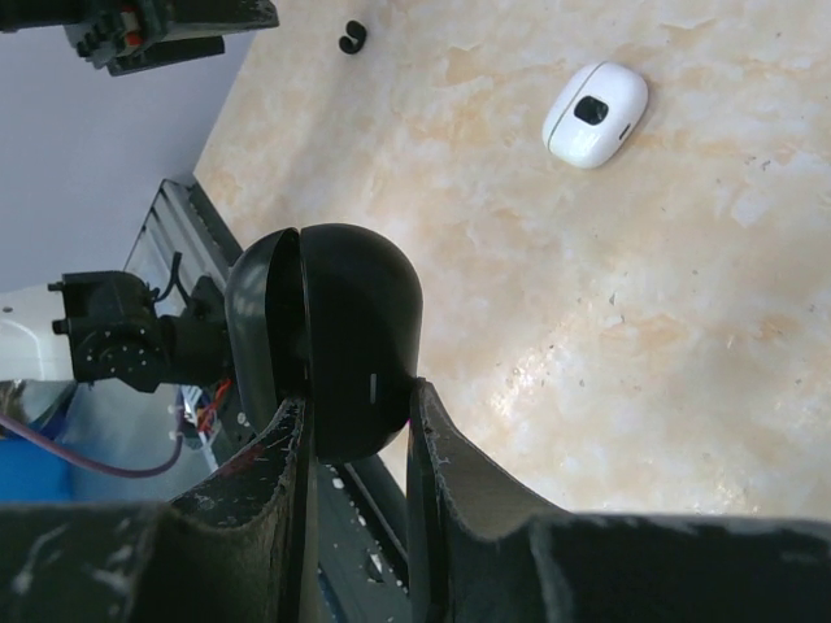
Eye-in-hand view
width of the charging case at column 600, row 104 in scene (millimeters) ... 42
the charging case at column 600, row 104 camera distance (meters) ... 0.284
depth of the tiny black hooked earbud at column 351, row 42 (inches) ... 18.7
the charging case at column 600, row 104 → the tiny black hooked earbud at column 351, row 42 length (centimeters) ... 26.7
